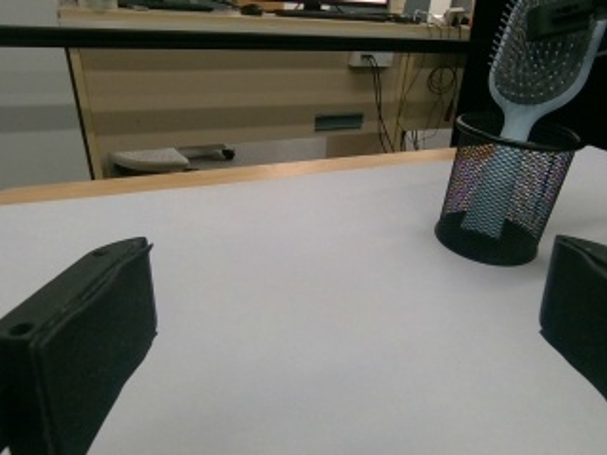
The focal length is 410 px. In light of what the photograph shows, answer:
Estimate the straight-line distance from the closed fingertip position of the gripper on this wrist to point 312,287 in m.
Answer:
0.170

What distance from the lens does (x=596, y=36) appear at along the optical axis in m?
0.305

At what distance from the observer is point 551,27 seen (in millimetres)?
295

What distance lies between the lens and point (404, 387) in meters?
0.210

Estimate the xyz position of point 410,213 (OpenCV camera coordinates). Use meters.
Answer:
(0.101, -0.013, 0.390)

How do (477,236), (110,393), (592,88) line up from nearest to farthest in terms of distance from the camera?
(110,393)
(477,236)
(592,88)

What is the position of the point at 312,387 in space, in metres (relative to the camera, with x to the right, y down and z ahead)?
(0.004, 0.080, 0.206)

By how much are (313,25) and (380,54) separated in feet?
0.976

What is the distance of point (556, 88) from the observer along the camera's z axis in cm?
30.9

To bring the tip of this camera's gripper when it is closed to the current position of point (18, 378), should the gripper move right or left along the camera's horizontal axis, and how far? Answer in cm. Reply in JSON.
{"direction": "left", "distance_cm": 4.9}

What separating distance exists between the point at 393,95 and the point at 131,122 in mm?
992

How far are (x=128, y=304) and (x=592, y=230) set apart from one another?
42.8 cm

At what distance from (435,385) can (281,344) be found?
0.277 ft

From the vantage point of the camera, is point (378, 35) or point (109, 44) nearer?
point (109, 44)

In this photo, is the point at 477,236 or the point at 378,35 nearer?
the point at 477,236

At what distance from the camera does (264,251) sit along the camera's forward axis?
1.040 feet

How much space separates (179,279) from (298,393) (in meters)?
0.121

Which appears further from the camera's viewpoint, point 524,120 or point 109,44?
point 109,44

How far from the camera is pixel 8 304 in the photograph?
0.246 m

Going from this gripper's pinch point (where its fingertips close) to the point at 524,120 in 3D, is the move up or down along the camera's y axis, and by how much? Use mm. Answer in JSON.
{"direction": "up", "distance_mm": 92}

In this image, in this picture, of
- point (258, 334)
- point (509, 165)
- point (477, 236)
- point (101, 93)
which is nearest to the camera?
point (258, 334)

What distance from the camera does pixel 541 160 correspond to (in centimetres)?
27.6

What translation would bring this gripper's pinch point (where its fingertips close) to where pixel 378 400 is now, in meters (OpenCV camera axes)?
(0.028, 0.078, 0.088)

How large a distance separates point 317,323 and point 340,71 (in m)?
1.427

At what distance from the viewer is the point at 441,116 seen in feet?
5.890

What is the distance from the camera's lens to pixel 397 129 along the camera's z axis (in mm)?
1742

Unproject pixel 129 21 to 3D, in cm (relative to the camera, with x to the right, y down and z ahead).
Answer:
(-48.6, -57.7, 114.4)
